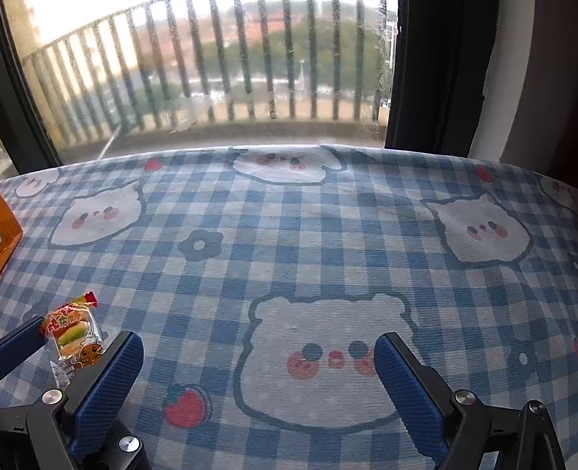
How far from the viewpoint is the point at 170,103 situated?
0.465 m

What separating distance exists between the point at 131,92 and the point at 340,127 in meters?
0.386

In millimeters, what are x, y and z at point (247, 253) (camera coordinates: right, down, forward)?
(-27, 12, 193)

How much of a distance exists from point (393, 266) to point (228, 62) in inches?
16.11

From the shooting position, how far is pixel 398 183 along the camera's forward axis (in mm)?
245

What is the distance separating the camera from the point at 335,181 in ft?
0.807

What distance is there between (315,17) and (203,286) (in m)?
0.410

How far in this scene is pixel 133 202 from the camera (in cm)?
23.6

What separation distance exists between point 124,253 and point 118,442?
159 millimetres

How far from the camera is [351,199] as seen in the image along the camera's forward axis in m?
0.230

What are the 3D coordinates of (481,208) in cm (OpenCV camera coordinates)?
(17.3, -2.6, 22.2)

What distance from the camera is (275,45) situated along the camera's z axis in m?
0.389

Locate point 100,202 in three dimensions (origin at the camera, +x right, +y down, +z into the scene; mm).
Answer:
(-180, -34, 240)

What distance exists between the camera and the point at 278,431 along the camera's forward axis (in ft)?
0.381

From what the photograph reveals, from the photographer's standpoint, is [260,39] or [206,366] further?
[260,39]

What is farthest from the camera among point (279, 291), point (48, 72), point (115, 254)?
point (48, 72)

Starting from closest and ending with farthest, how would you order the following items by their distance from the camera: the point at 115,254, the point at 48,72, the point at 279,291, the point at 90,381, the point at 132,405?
the point at 90,381
the point at 132,405
the point at 279,291
the point at 115,254
the point at 48,72

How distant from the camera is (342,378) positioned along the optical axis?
0.443 ft

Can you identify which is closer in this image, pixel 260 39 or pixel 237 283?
pixel 237 283

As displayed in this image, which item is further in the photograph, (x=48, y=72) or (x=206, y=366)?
(x=48, y=72)

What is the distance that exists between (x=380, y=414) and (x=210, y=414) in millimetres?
84

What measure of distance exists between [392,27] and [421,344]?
43.0 cm

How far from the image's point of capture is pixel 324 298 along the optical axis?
169 millimetres
